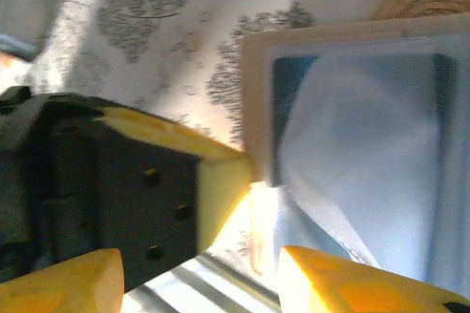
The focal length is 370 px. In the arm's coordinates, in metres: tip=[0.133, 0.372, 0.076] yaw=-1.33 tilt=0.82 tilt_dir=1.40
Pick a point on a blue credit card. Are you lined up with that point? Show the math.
Blue credit card: pixel (294, 78)
Spot straight below the gripper: (312, 205)
Offset right in the picture ≈ -0.011 m
Offset up in the picture ≈ 0.046 m
Picture right, in the arm's axes = (cos(yaw), sin(yaw)) = (cos(-1.33), sin(-1.33)) = (0.238, -0.971)
Picture up, in the arm's axes = (-sin(yaw), cos(yaw)) = (0.971, 0.238)
Move = offset right × picture right + offset up × picture up = -0.011 × (0.238, -0.971) + 0.046 × (0.971, 0.238) = (0.042, 0.022) m
Target = tip + move = (0.133, 0.372) + (0.042, 0.022) = (0.175, 0.394) m
Distance to move = √(0.042² + 0.022²) = 0.047 m
Lined up (within 0.02 m)? 0.047 ≥ 0.02, so no
